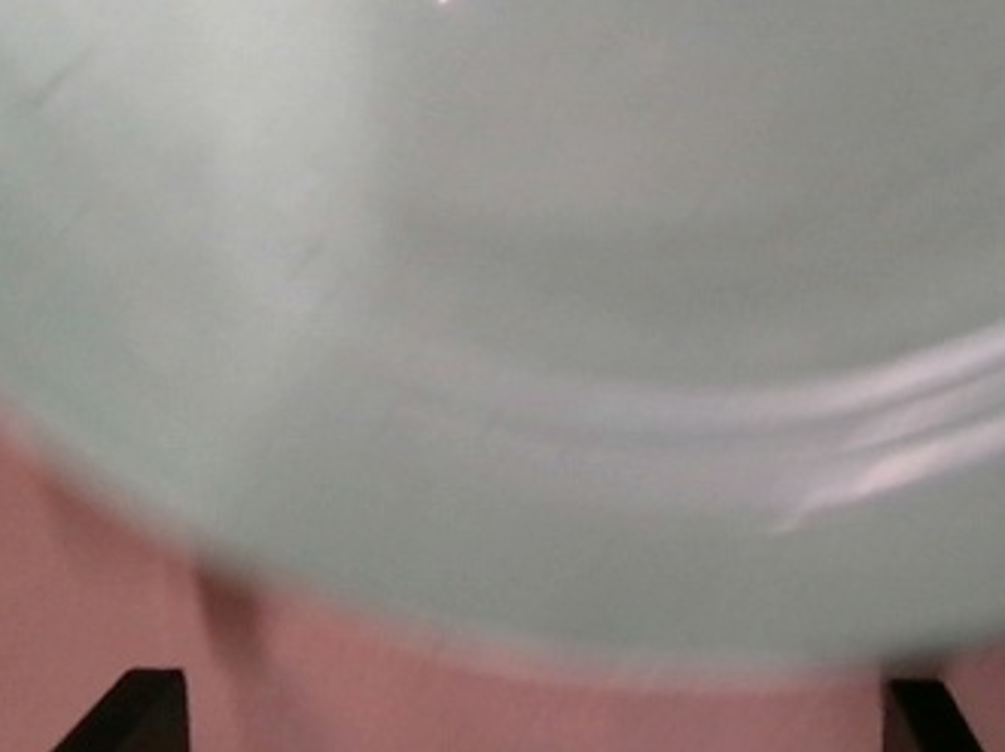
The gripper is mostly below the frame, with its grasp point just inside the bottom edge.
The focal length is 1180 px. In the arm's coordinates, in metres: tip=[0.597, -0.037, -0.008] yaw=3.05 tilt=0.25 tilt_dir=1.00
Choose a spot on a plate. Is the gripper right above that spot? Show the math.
Plate: at (604, 108)
Spot straight below the gripper: (538, 748)
Offset right in the image ≈ 0.012 m
Offset up in the image ≈ 0.089 m
Image right, in the arm's axes = (cos(yaw), sin(yaw)) = (cos(3.05), sin(3.05)) = (-0.996, 0.091)
Image up, in the arm's axes = (-sin(yaw), cos(yaw)) = (-0.091, -0.996)
Move = offset right · image right + offset up · image up = 0.012 · (-0.996, 0.091) + 0.089 · (-0.091, -0.996) = (-0.020, -0.088) m
Target = tip + move = (0.597, -0.037) + (-0.020, -0.088) = (0.577, -0.125) m
Length of the move = √((-0.020)² + (-0.088)²) = 0.090 m
Lined up (within 0.02 m)? 0.090 ≥ 0.02, so no
